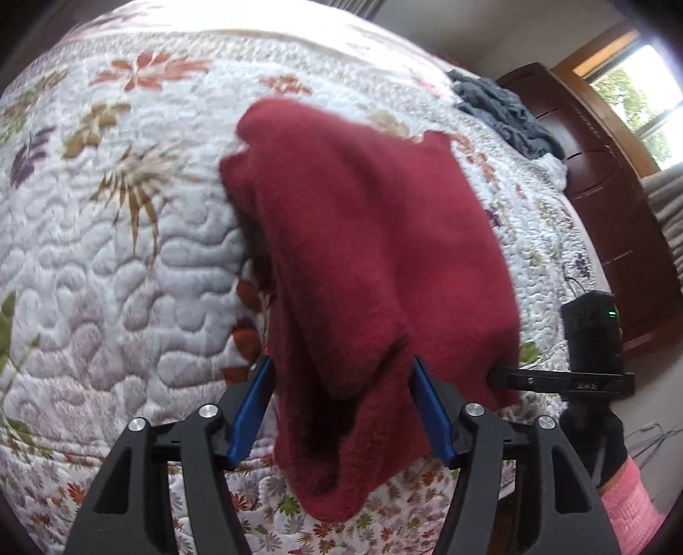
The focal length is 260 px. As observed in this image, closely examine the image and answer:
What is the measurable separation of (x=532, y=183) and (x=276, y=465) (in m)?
0.944

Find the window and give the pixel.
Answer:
(636, 98)

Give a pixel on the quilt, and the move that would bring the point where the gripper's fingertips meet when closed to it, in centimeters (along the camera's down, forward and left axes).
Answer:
[127, 264], offset (-5.0, -1.6, 12.5)

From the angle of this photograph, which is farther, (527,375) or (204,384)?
(527,375)

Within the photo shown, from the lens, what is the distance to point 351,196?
12.4 cm

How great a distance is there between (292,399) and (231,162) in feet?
0.542

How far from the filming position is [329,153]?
0.396 feet

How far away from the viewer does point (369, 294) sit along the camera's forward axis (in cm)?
10.7

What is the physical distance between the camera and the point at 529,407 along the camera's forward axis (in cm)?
25.1

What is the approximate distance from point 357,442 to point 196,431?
6.5 cm

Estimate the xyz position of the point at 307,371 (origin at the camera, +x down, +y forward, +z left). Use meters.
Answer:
(0.034, 0.105, 0.014)

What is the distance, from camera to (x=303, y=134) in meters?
0.115

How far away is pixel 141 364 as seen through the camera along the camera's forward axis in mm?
104

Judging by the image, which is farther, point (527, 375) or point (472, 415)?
point (527, 375)

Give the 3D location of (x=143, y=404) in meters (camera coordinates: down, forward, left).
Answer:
(0.059, 0.098, 0.104)

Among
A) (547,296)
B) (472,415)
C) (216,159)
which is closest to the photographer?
(472,415)

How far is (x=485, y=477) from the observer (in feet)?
0.148

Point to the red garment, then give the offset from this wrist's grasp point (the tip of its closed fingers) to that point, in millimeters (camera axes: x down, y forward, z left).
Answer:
(367, 264), offset (-46, -19, -11)

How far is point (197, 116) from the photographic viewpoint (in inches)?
7.00

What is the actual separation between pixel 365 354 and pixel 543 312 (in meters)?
0.445
